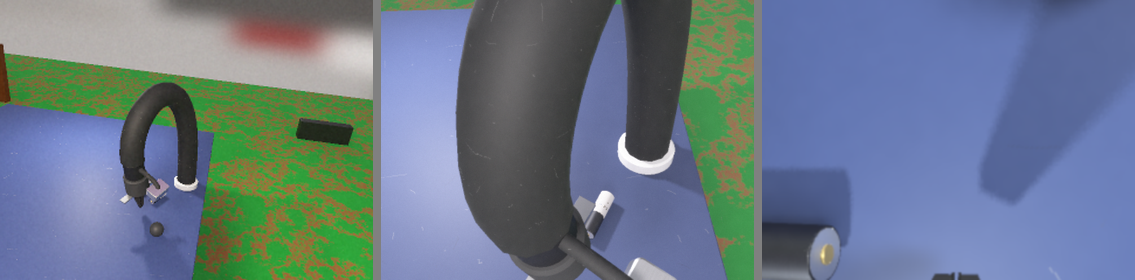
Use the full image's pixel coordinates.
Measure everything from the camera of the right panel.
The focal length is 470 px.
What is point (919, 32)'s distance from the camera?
14.9 centimetres

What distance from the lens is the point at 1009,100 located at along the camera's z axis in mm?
148

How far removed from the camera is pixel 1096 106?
5.50 inches

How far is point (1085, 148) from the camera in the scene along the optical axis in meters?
0.146

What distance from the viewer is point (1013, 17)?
138 mm

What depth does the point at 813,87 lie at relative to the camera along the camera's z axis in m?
0.169

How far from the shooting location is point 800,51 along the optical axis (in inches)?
6.50

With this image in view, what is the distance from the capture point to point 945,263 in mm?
179
